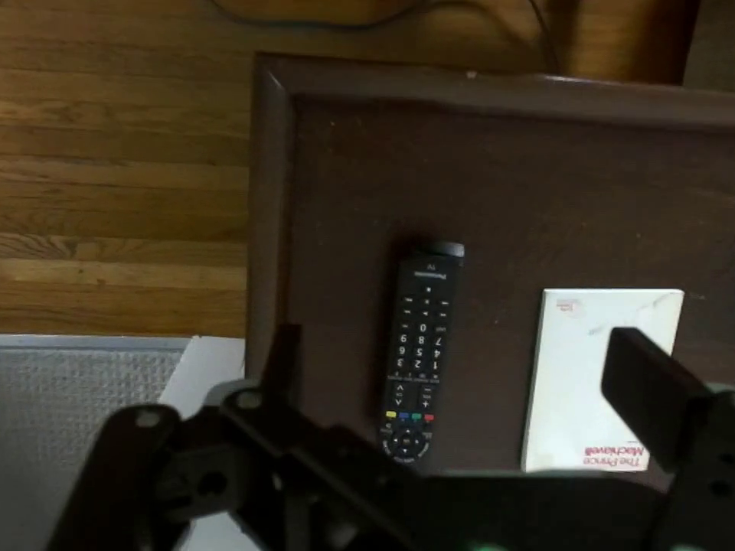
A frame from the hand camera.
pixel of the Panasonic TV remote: (x=419, y=336)
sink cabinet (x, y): no sink cabinet in view
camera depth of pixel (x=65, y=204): 43.6 in
